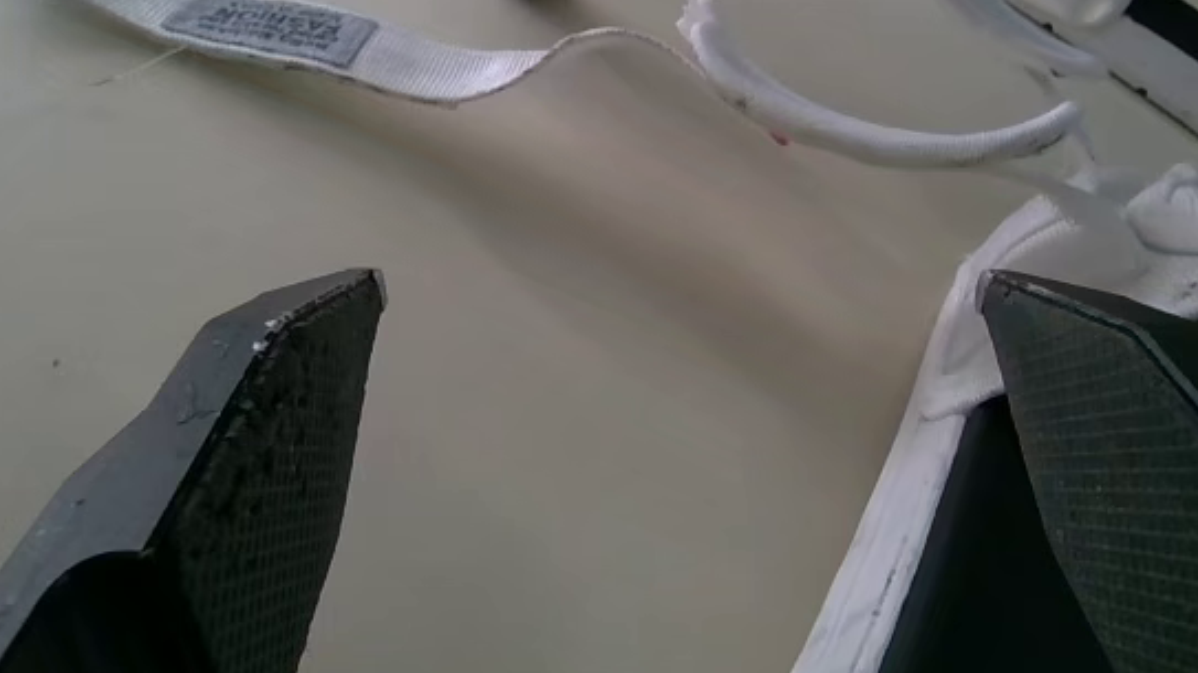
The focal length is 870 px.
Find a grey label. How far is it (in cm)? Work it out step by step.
Position in the image: (274, 25)
Edge pixels: (183, 6), (362, 45)
Size in the image = √((362 - 183)² + (45 - 6)²) = 183 px
Real size ≈ 3.9 cm
Depth = focal length · real size / size in the image = 870 · 3.9 / 183 = 18.5 cm
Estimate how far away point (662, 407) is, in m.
0.160
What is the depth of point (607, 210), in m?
0.190
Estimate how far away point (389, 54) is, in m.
0.189
